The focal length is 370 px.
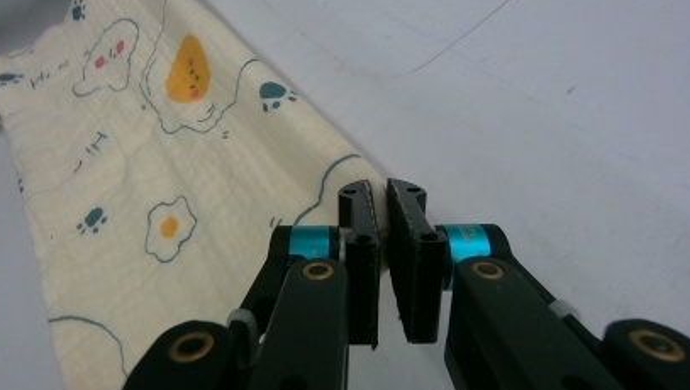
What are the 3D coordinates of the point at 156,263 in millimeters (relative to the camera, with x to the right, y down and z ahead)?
(-84, 31, 163)

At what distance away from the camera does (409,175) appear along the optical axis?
14.8cm

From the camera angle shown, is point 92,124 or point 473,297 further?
point 92,124

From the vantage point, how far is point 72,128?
0.738ft

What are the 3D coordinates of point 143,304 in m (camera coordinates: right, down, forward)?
(-0.084, 0.046, 0.152)

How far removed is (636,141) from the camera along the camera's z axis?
131 mm

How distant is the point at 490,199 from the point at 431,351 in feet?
0.189

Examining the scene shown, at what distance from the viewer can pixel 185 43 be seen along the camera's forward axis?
216 mm

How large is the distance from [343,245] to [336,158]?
0.188 ft

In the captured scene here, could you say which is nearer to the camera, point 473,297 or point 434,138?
point 473,297

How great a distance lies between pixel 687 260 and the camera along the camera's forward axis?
0.112 meters

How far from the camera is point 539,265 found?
0.397ft

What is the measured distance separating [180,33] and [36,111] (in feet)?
0.381

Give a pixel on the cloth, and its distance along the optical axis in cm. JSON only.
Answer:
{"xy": [141, 180], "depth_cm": 18.8}

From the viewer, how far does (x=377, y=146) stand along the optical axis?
0.518ft

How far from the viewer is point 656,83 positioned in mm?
139

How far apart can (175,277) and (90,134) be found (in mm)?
122

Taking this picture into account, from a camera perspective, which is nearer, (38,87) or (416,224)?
(416,224)
